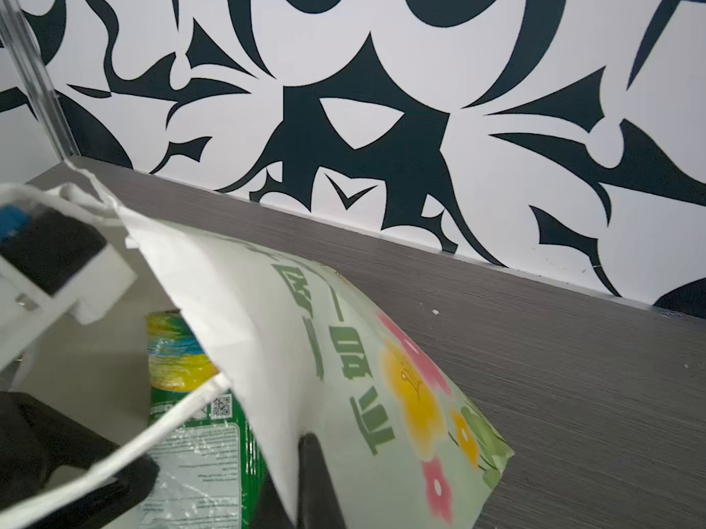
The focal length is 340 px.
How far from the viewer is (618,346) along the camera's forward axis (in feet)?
1.50

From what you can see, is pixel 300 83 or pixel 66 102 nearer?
pixel 300 83

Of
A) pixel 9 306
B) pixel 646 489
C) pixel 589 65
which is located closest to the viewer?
pixel 9 306

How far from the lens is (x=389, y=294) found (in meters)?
0.46

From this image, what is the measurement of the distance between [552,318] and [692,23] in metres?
0.30

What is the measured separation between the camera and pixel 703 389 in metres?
0.43

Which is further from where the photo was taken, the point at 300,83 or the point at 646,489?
the point at 300,83

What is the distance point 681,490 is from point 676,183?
0.984ft

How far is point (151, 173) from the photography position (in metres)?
0.63

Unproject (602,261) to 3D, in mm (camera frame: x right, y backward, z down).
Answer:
(334, -522, -5)

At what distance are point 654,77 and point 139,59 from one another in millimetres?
664

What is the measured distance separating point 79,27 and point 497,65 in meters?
0.62

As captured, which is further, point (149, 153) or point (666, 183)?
point (149, 153)

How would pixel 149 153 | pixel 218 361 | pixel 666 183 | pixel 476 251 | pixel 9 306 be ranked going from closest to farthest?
pixel 218 361
pixel 9 306
pixel 666 183
pixel 476 251
pixel 149 153

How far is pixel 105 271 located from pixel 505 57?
443mm

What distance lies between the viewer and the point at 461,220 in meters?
0.54

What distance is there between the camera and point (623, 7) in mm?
363

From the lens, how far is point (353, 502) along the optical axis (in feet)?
0.35

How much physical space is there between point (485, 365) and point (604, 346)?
0.507 feet

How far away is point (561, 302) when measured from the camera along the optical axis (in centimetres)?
49.4

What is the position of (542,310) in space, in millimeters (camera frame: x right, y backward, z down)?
(237, -480, 54)

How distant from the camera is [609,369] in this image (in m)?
0.43

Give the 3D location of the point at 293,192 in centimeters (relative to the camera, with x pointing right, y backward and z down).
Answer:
(-10.7, -57.5, -11.6)
